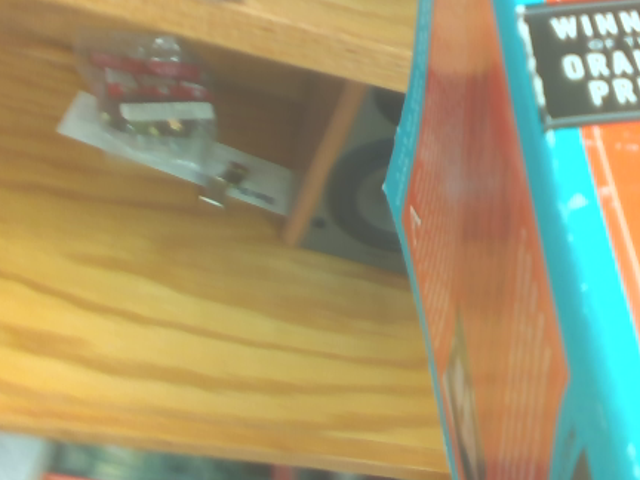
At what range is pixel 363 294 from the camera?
630 millimetres

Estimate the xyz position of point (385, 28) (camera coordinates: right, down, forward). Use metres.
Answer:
(0.023, -0.075, 0.316)

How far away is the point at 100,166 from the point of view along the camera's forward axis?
2.086 feet

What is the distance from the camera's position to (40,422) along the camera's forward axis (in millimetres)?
534

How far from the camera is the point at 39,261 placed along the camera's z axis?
595 mm

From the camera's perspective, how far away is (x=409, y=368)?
60.7cm

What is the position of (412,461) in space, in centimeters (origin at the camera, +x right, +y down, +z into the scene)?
(5.9, 14.0, 57.0)

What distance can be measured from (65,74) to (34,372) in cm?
23.3

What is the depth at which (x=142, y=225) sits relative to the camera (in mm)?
623

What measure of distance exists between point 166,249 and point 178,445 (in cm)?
14.1

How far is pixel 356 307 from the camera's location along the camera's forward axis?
0.62 m

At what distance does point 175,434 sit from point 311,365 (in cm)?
9.9

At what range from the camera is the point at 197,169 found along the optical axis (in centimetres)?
59.7

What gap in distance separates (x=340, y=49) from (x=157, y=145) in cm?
32.0

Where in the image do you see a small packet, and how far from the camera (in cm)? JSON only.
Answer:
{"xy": [163, 134], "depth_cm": 60.8}

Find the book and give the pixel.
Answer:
[585,271]
